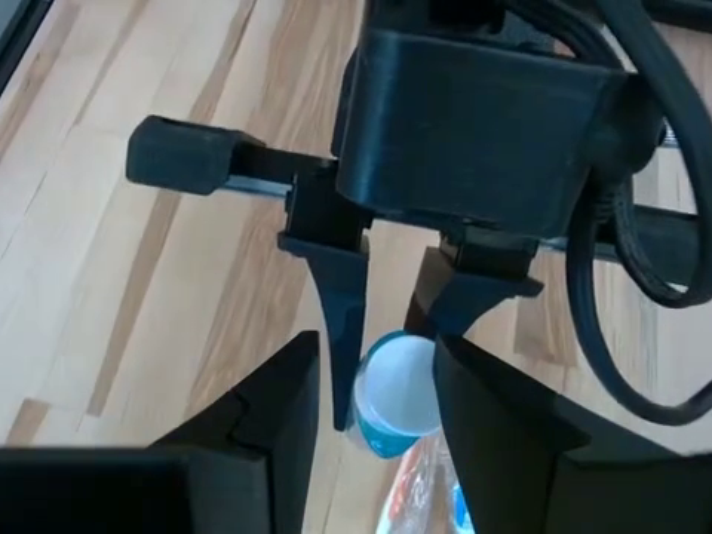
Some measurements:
estimated depth of point (281, 226): 303 mm.
deeper object, point (502, 508) vs point (236, 103): Point (236, 103).
point (106, 200) depth: 297 mm.
depth to point (316, 137): 326 mm.
